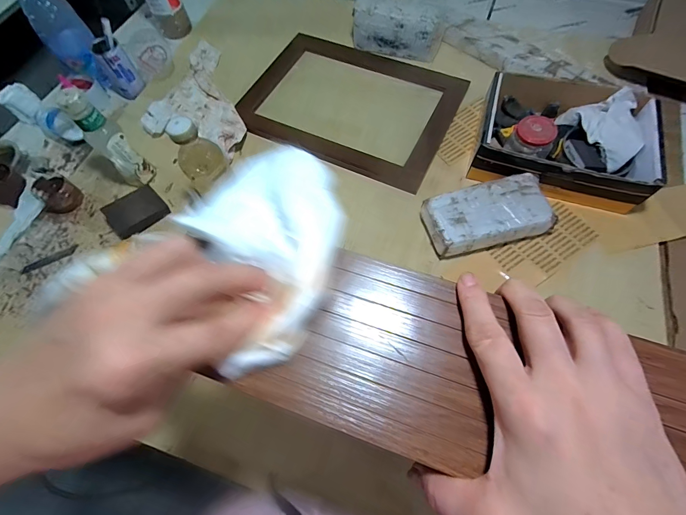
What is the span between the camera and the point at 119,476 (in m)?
1.344

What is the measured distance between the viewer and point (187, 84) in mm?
801

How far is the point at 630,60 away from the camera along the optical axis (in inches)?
31.05

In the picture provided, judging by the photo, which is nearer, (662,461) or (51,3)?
(662,461)

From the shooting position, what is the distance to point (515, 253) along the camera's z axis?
1.989ft

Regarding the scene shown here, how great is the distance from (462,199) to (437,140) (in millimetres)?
206

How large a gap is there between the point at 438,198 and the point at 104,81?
879 mm

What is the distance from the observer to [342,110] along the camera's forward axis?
0.765 m

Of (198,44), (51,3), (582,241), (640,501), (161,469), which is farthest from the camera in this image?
(161,469)

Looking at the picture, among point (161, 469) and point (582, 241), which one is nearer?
point (582, 241)

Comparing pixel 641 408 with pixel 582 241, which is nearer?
pixel 641 408

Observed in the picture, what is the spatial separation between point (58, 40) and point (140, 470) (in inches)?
60.28

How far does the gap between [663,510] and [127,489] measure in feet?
5.882

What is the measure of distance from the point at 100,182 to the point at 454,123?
79.3 cm

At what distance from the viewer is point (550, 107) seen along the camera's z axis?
697 millimetres

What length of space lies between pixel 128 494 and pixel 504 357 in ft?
5.812

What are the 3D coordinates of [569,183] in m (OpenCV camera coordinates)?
(0.416, -0.137, 0.609)

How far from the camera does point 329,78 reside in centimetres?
80.5

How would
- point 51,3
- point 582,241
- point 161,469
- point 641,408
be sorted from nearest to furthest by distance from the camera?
point 641,408
point 582,241
point 51,3
point 161,469

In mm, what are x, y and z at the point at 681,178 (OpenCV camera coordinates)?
(710, -166, 693)

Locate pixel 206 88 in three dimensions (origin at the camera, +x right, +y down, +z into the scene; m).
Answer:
(-0.333, -0.412, 0.810)

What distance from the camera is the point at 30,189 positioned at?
672mm

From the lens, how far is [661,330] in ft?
1.724
